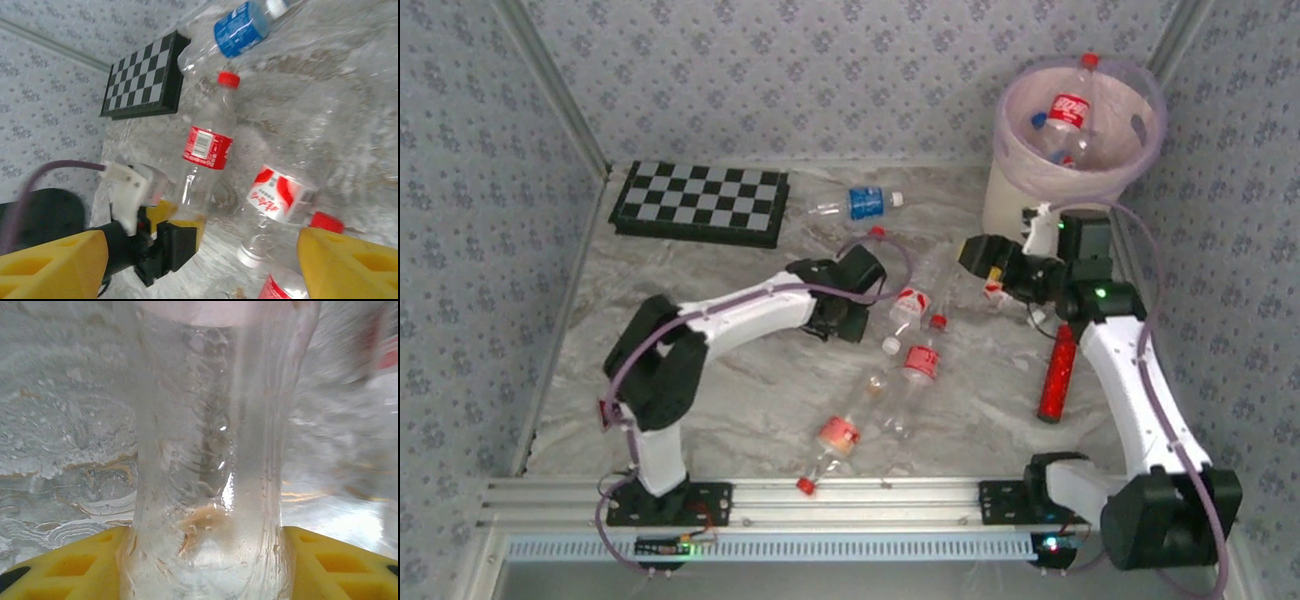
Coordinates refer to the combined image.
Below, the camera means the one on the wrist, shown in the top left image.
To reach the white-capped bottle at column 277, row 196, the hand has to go right.
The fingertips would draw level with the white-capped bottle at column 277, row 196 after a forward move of 145 millimeters.
